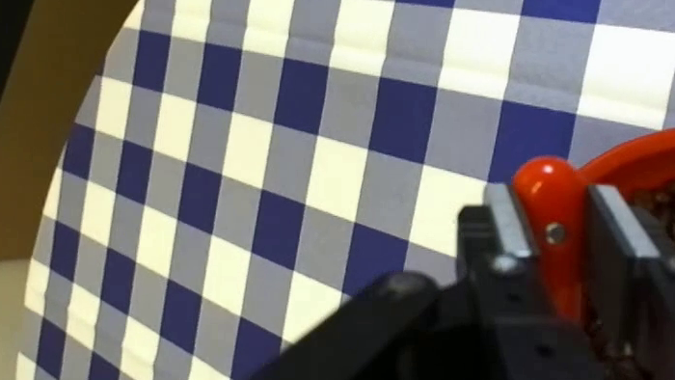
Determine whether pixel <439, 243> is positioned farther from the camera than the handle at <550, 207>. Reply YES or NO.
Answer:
YES
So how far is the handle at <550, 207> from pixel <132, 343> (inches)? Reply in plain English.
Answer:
Approximately 18.5 in.
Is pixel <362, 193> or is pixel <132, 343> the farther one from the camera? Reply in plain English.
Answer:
Pixel <132, 343> is the more distant one.
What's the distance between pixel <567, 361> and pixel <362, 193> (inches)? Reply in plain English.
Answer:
Just about 12.6 in.
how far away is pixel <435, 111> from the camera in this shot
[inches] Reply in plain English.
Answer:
Pixel <435, 111> sits about 14.9 in away.
